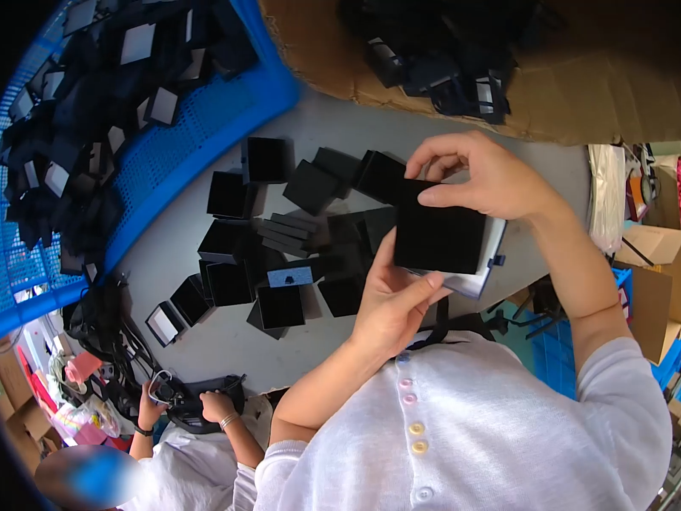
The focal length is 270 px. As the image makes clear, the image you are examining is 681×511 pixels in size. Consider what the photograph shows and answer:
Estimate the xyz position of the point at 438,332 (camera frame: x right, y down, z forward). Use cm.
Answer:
(15.4, 12.3, 38.7)

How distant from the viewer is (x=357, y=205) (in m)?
0.526

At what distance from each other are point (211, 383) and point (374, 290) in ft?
1.897

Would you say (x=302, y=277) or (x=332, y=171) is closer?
(x=302, y=277)

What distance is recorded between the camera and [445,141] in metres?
0.193

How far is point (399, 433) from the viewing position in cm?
18.7

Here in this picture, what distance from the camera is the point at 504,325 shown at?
1.284m

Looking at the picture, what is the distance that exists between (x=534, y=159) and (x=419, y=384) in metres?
0.644

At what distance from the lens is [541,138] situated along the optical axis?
1.513 ft

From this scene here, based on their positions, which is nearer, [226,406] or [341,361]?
[341,361]

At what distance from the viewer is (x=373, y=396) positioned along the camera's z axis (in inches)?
9.43

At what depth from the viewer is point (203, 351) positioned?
0.566 meters

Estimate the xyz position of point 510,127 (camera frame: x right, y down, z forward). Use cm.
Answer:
(39.4, -31.4, 48.0)

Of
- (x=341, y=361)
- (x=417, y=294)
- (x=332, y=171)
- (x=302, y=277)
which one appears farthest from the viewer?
(x=332, y=171)

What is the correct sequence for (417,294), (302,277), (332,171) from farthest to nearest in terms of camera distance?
(332,171), (302,277), (417,294)

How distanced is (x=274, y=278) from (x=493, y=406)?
1.272 feet

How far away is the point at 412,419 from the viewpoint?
0.198 meters

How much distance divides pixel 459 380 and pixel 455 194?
0.162 m

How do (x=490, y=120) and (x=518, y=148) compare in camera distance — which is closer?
(x=490, y=120)

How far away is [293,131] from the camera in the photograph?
494 mm

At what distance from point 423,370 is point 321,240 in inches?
13.63

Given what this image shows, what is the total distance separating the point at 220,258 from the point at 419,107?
51.2 centimetres

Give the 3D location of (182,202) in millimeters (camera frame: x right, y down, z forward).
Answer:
(-363, -118, 512)
